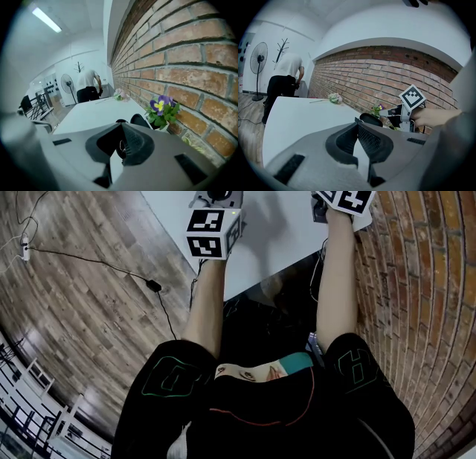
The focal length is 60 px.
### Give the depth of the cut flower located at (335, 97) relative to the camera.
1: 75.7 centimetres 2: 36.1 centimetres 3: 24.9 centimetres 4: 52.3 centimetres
4

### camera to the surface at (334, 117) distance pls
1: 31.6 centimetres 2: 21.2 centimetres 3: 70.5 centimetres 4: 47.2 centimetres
1

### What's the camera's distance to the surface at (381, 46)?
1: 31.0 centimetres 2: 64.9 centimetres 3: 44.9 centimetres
3

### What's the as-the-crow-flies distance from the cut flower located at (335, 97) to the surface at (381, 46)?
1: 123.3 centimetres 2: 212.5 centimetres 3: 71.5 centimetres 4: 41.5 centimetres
3

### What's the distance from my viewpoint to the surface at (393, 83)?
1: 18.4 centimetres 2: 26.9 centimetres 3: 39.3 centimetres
3

